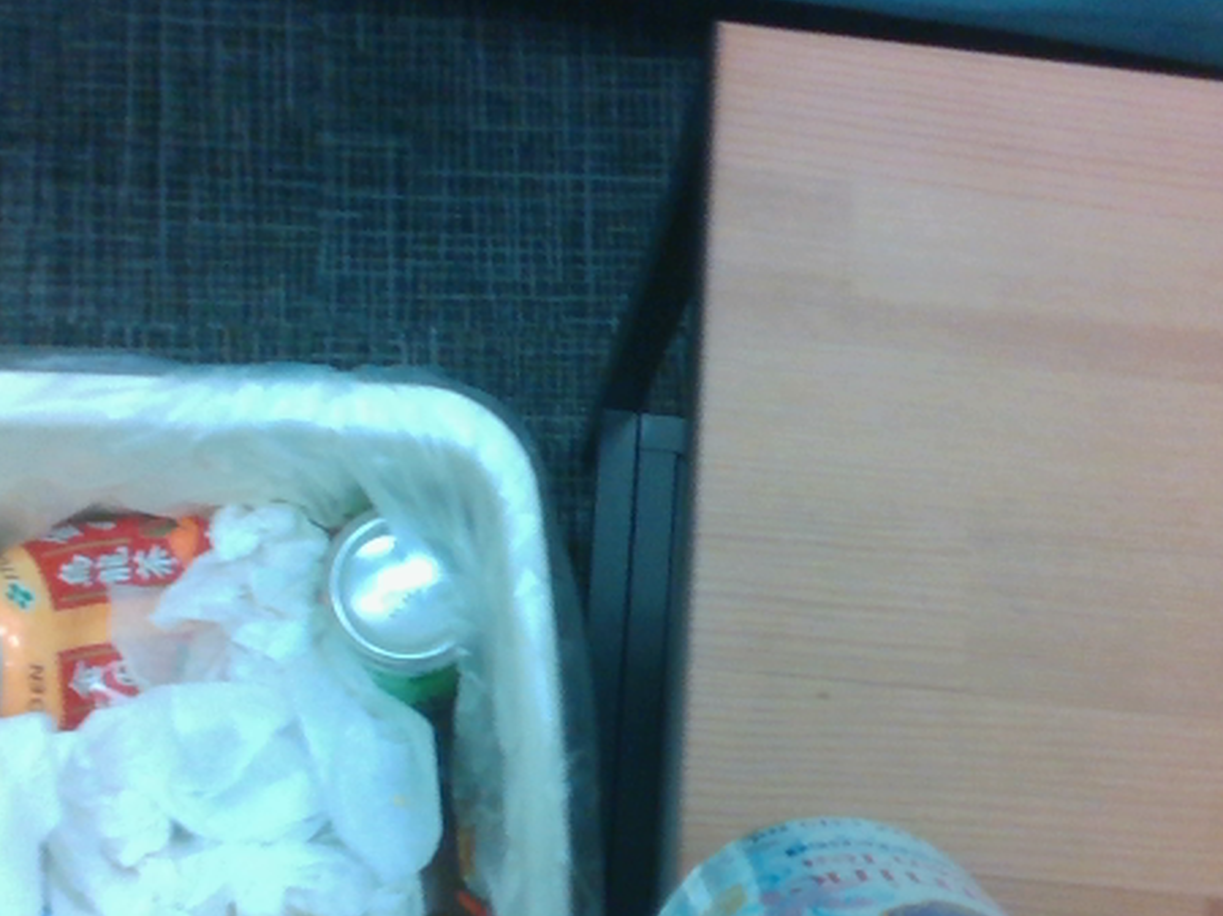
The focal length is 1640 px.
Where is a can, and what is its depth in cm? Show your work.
Location: (50, 659)
Endpoints: (88, 515), (88, 713)
Apparent size = 713 - 515 = 198 px
Actual size: about 6.8 cm
Distance from the camera = focal length * actual size / apparent size = 1640 * 6.8 / 198 = 56.3 cm
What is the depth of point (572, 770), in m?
0.499
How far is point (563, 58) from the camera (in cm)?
86.8
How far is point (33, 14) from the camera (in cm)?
84.4
